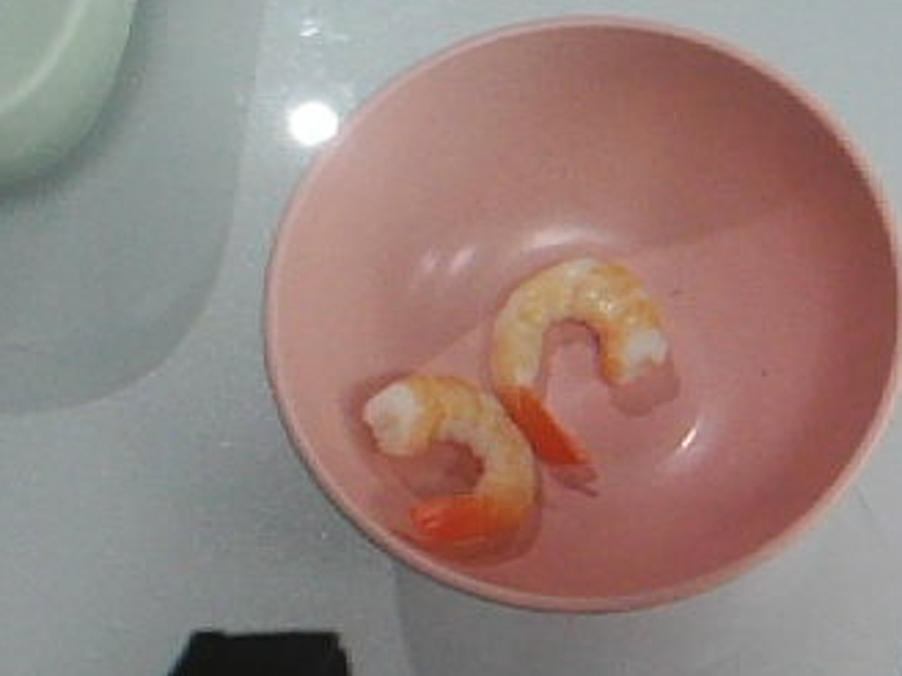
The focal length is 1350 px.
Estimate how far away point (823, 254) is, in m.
0.307
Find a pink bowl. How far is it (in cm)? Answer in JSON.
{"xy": [642, 144], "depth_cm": 32.8}
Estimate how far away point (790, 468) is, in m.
0.299
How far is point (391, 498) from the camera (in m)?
0.291
